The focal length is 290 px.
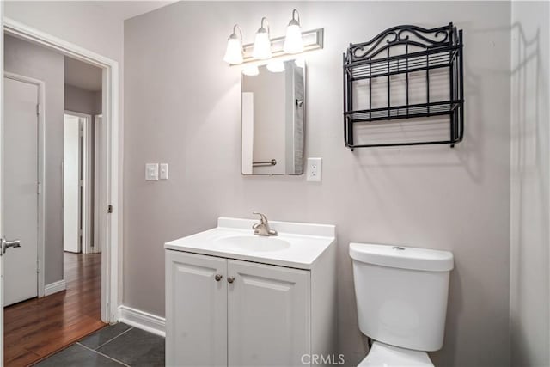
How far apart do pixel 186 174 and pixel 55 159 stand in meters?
1.79

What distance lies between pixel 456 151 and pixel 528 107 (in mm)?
291

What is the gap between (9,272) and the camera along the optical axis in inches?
94.8

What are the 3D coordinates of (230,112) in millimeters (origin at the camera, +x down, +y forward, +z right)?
(-440, 1776, -273)

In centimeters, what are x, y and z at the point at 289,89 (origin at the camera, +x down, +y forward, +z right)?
(-51, 156, 8)

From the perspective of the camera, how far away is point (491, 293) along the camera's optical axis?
1271 millimetres

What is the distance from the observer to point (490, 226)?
1269mm

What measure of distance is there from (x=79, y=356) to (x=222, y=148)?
154cm

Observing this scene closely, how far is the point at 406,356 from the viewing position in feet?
3.92

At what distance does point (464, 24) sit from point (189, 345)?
193 cm

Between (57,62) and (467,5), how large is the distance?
10.9 ft

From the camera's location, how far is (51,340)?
1915mm

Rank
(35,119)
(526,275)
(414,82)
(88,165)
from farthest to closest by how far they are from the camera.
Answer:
(88,165)
(35,119)
(414,82)
(526,275)

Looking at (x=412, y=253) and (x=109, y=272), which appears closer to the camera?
(x=412, y=253)

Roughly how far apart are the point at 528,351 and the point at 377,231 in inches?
27.1

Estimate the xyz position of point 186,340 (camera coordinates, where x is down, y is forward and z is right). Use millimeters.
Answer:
(745, 1365, -418)

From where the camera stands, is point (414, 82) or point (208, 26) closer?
point (414, 82)

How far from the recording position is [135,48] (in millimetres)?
2135

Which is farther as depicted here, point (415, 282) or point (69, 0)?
point (69, 0)

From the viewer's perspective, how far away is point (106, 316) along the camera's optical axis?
214 centimetres

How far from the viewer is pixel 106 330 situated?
2053 mm

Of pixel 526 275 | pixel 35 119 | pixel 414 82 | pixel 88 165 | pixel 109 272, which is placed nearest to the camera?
pixel 526 275

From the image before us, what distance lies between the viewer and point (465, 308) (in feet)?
4.29
